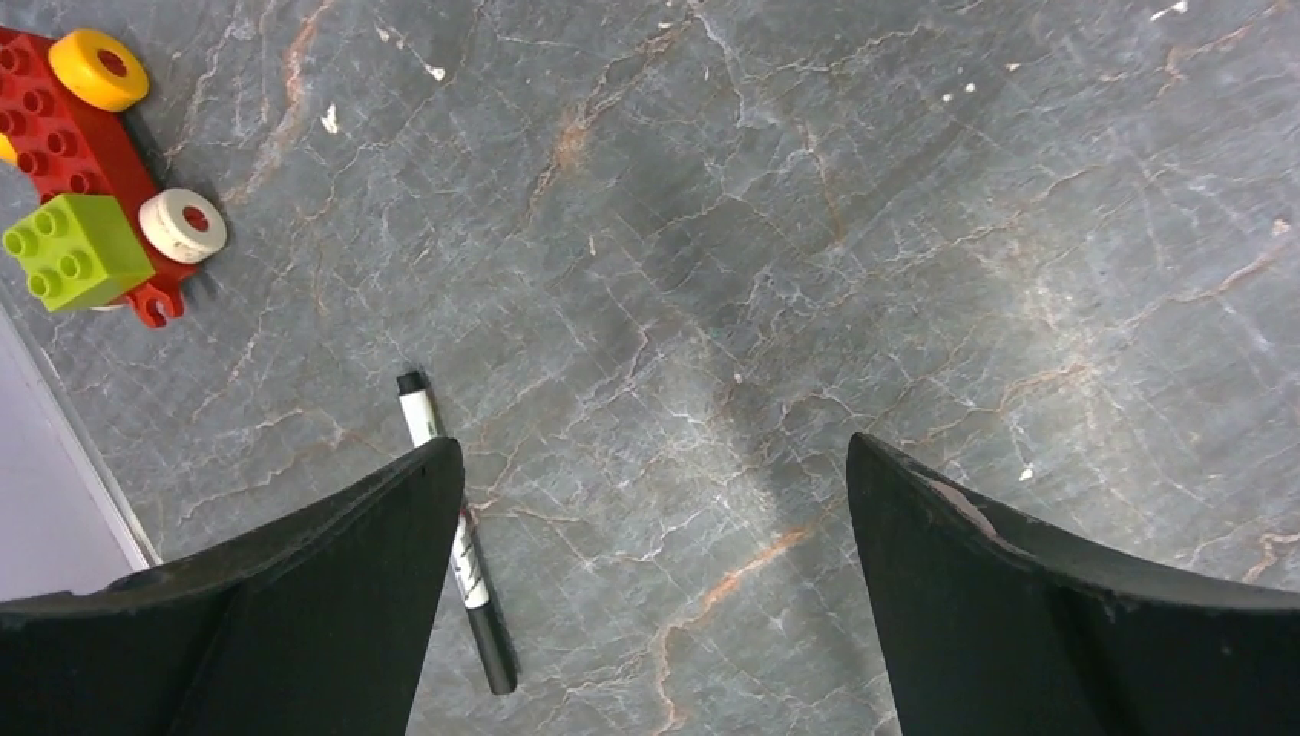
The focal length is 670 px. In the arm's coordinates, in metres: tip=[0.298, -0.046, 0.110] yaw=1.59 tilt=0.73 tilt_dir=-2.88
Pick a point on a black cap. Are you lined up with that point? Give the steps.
Black cap: pixel (413, 382)
Spot straight below the gripper: (712, 374)
Gap right in the picture ≈ -0.120 m
Gap up in the picture ≈ -0.006 m
Picture right, in the arm's axes = (cos(yaw), sin(yaw)) = (cos(1.59), sin(1.59)) = (-0.019, 1.000)
Picture up, in the arm's axes = (-sin(yaw), cos(yaw)) = (-1.000, -0.019)
Move = gap right · picture right + gap up · picture up = -0.120 · (-0.019, 1.000) + (-0.006) · (-1.000, -0.019) = (0.008, -0.120) m
Target = tip + move = (0.298, -0.046) + (0.008, -0.120) = (0.306, -0.166) m
Length of the move = √(0.008² + (-0.120)²) = 0.120 m
Lined up (within 0.02 m)? 0.120 ≥ 0.02, so no
